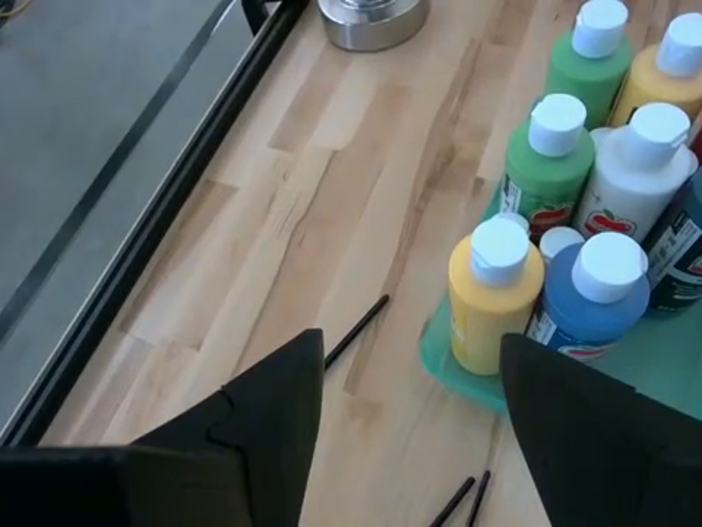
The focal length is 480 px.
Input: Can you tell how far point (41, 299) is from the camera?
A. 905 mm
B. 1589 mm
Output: B
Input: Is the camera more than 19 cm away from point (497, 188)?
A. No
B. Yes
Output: B
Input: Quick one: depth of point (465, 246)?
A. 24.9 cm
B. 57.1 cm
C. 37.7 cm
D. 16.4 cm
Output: A
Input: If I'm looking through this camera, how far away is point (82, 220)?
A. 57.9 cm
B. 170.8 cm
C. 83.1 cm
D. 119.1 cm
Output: B
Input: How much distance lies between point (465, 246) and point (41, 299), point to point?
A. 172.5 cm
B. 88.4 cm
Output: A
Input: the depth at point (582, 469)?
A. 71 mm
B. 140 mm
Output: A
